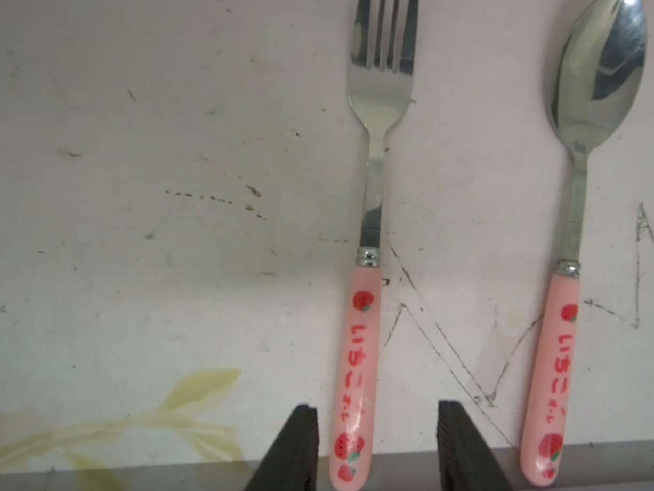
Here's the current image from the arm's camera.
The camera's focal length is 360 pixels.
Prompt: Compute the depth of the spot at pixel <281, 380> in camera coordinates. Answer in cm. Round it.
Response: Approx. 15 centimeters

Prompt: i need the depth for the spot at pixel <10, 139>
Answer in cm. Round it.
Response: Approx. 13 centimeters

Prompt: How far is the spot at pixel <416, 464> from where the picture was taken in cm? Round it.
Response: Approx. 15 centimeters

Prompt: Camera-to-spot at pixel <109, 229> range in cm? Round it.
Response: Approx. 14 centimeters

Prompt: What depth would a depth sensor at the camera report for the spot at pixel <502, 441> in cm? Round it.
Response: Approx. 15 centimeters

